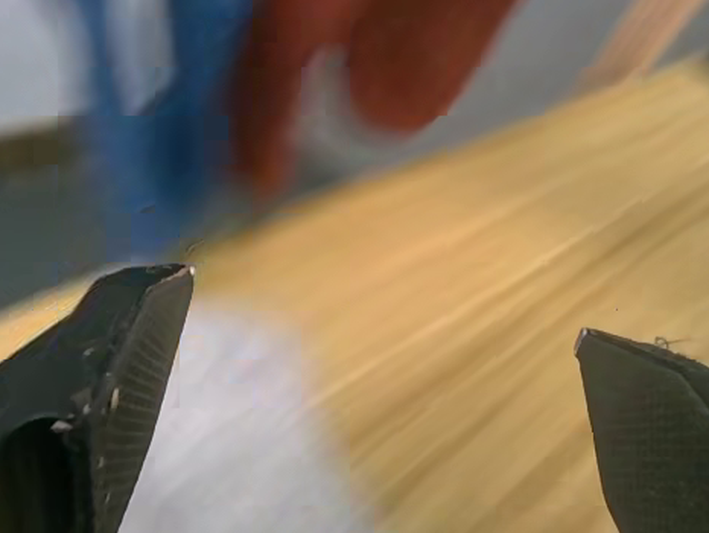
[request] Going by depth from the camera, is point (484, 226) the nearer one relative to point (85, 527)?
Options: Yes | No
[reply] No
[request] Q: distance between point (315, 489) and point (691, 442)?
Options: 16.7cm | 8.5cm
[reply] 16.7cm
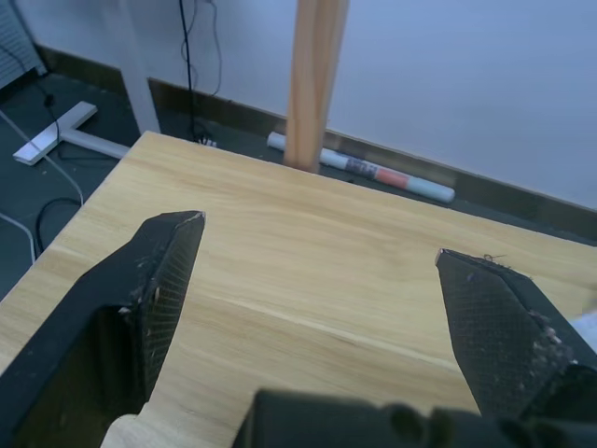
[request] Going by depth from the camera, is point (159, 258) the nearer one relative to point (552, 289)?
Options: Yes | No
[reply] Yes
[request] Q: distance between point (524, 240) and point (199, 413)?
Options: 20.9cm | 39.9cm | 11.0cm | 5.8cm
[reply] 20.9cm
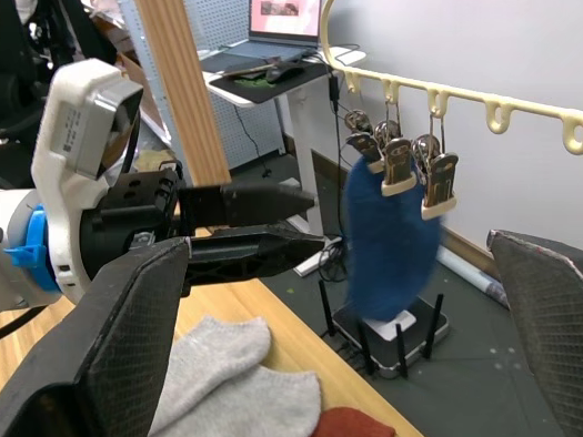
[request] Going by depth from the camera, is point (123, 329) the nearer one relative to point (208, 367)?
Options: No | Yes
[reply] Yes
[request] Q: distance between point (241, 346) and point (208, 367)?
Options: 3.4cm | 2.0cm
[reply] 3.4cm
